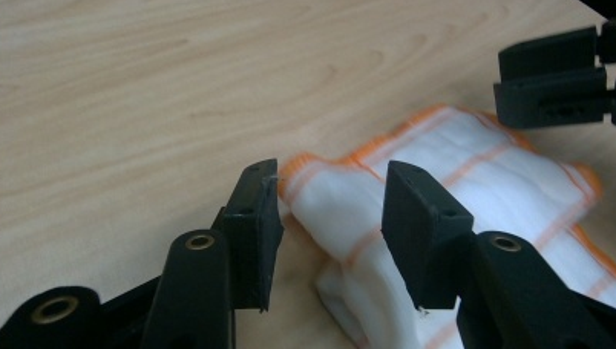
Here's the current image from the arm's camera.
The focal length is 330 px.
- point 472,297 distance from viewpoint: 2.6in.
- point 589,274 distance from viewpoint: 6.0in.
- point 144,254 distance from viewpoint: 5.3in.
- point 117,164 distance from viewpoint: 6.0in.
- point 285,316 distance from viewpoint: 5.2in.
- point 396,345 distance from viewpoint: 4.1in.
